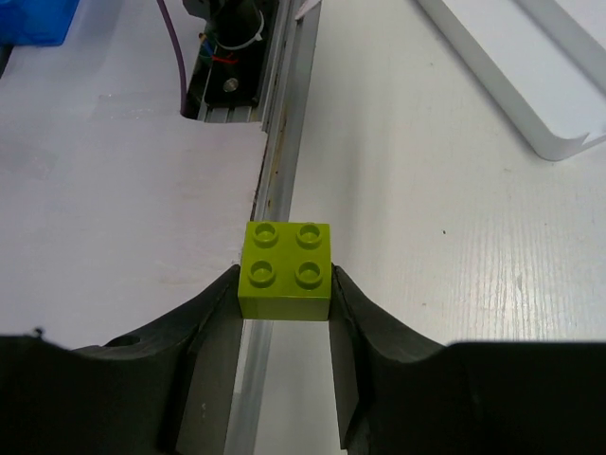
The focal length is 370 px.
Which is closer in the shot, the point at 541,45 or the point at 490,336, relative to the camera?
the point at 490,336

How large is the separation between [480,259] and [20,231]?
54.0 centimetres

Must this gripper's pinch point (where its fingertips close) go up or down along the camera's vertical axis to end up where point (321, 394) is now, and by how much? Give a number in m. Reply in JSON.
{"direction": "down", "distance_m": 0.123}

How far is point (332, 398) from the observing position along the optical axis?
1.034 feet

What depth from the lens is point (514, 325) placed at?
29.6 cm

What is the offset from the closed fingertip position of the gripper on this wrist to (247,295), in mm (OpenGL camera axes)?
(-12, -4, 26)

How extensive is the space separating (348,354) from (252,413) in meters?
0.28

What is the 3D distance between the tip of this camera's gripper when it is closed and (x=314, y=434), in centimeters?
22.2

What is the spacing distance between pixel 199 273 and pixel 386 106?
262 mm

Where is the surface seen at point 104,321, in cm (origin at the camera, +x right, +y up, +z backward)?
(-21.3, -9.5, -39.5)

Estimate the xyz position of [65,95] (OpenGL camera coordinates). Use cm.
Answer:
(-34.9, 20.2, -53.8)

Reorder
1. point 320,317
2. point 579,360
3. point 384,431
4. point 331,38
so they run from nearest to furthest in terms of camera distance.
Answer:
point 579,360 → point 384,431 → point 320,317 → point 331,38

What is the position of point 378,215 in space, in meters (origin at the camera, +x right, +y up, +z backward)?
(0.072, 0.017, -0.355)

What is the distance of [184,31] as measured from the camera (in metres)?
0.51

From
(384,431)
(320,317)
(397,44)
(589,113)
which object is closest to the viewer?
(384,431)

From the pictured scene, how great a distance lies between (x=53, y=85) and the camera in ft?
1.81

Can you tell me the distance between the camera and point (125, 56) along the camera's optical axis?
530 mm

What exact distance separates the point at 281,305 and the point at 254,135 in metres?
0.33

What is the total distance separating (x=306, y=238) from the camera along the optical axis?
0.14m

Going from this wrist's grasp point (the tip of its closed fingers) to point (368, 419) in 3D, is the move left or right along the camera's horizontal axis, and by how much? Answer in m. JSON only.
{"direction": "right", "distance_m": 0.018}

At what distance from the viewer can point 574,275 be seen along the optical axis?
29.5 centimetres

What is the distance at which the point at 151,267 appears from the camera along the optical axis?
40.1 cm

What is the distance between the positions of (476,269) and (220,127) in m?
0.32

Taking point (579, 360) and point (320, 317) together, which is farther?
point (320, 317)

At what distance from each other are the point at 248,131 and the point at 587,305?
0.36m

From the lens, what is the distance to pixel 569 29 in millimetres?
342

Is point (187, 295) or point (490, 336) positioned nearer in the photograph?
point (490, 336)
